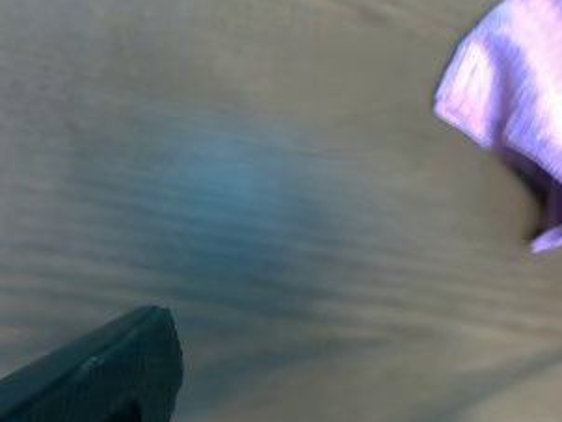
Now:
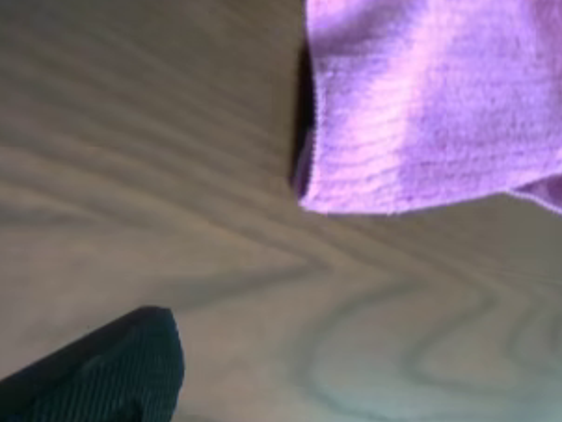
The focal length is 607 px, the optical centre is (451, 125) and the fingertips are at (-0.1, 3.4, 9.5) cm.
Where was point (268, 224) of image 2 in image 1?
[522, 315]
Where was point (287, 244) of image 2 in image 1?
[546, 328]
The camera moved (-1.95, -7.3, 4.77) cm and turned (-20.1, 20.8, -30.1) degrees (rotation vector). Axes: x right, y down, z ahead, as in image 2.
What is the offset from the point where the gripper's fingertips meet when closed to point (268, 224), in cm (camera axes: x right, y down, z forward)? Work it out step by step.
Match in image 1: (522, 315)
Lens distortion: small
Without the rotation = (522, 315) rotated by (20.1, -20.8, 30.1) degrees = (257, 58)
Shift in y = 58 - 224 = -166 px
Pixels from centre = 58 - 125 = -67 px
Depth = (focal length · move down - pixels from centre · move ahead) / shift = (607 · (-7.3) - (-67) · 4.77) / (-166) = (-4431.1 - (-319.59)) / (-166) = -4111.51 / (-166) = 24.8 cm
Right of the camera = (x - centre x) · depth / focal length = (268 - 451) · 24.8 / 607 = -7.5 cm
Down from the camera = (y - centre y) · depth / focal length = (224 - 125) · 24.8 / 607 = 4.0 cm
From the fingertips = (right, down, depth) - fingertips = (-7.5, 4.0, 24.8) - (-0.1, 3.4, 9.5) = (-7.4, 0.6, 15.3) cm
Would closing now pinch that exact spot? no
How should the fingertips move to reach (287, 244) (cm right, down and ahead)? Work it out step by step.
Match in image 1: (546, 328)
Lens distortion: small
Without the rotation = (546, 328) rotated by (20.1, -20.8, 30.1) degrees = (273, 80)
Shift in y = 80 - 244 = -164 px
Pixels from centre = 80 - 125 = -45 px
Depth = (focal length · move down - pixels from centre · move ahead) / shift = (607 · (-7.3) - (-45) · 4.77) / (-164) = (-4431.1 - (-214.65)) / (-164) = -4216.45 / (-164) = 25.7 cm
Right of the camera = (x - centre x) · depth / focal length = (287 - 451) · 25.7 / 607 = -6.9 cm
Down from the camera = (y - centre y) · depth / focal length = (244 - 125) · 25.7 / 607 = 5.0 cm
From the fingertips = (right, down, depth) - fingertips = (-6.9, 5.0, 25.7) - (-0.1, 3.4, 9.5) = (-6.8, 1.6, 16.2) cm
Would closing now pinch that exact spot? no
